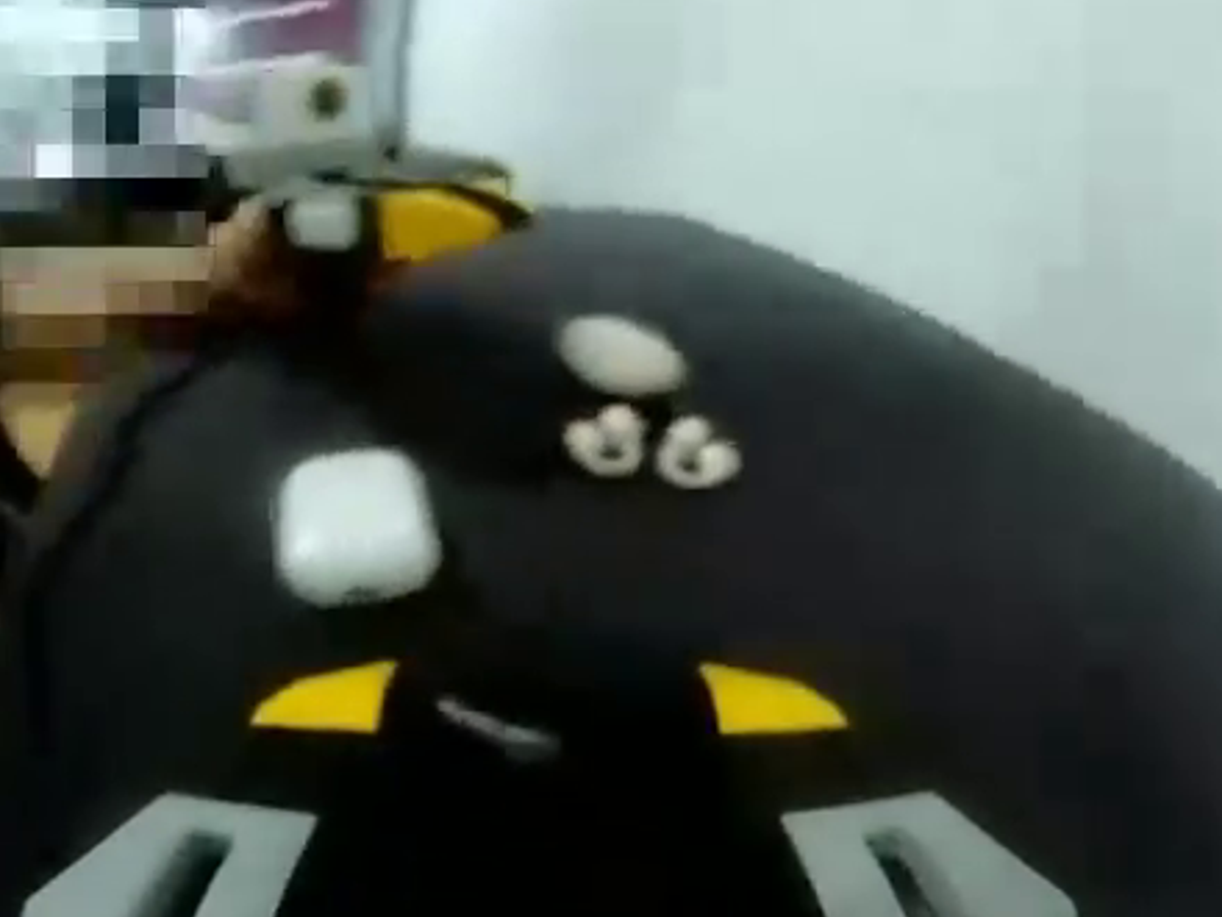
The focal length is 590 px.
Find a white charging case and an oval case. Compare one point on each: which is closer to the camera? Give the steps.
White charging case: pixel (354, 526), depth ~ 15.7 cm
Oval case: pixel (620, 354), depth ~ 27.3 cm
Depths: 15.7 < 27.3
Closer: white charging case
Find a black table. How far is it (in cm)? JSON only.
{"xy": [995, 568], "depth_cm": 17.8}
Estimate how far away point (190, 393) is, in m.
0.253
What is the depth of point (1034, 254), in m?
0.387
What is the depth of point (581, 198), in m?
1.086
